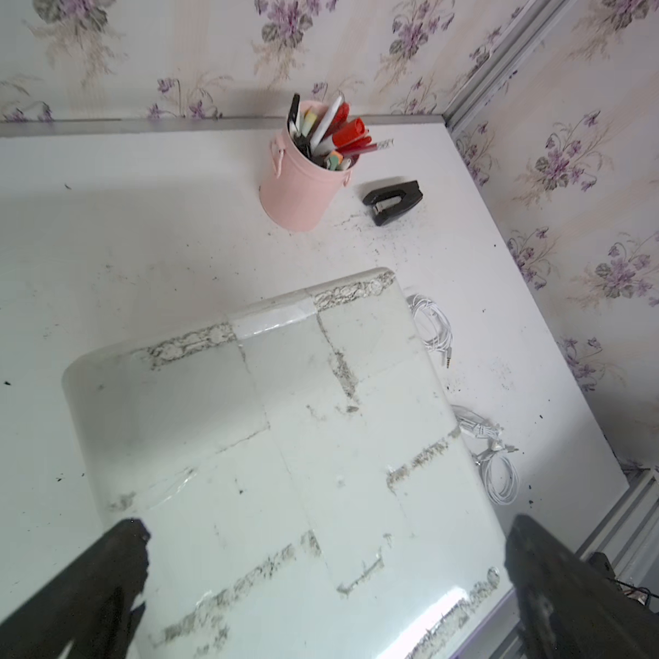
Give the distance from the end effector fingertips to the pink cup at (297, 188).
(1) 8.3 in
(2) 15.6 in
2
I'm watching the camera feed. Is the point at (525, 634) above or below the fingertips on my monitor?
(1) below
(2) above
1
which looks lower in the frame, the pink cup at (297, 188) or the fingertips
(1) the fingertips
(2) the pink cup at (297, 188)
1
